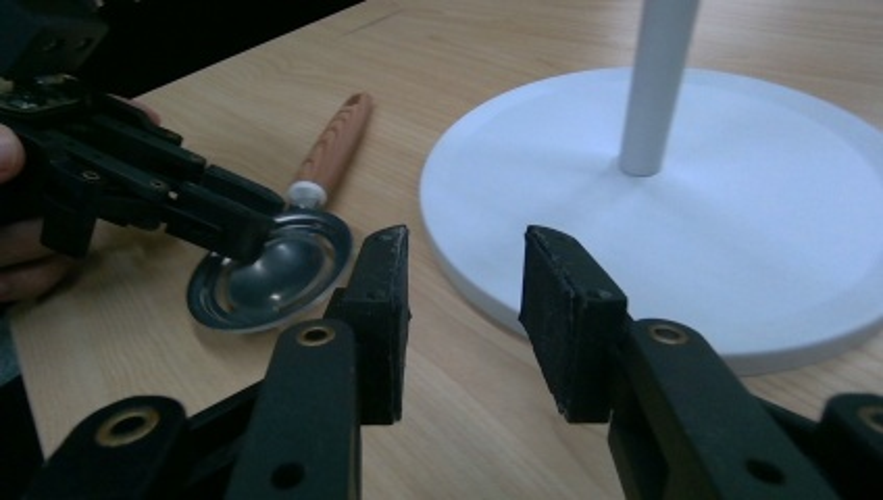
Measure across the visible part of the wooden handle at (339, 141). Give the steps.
Actual size: about 1.9 cm
Opposite edges: (324, 134), (354, 149)
Size in the image = sqrt((354 - 324)^2 + (149 - 134)^2) = 34 px
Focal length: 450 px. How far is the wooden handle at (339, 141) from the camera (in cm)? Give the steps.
Depth = focal length * actual size / size in the image = 450 * 1.9 / 34 = 25.1 cm
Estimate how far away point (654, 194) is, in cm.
19.6
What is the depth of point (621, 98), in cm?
25.5
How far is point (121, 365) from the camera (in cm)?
18.5
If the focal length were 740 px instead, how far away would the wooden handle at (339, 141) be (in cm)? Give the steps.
Depth = focal length * actual size / size in the image = 740 * 1.9 / 34 = 41.4 cm
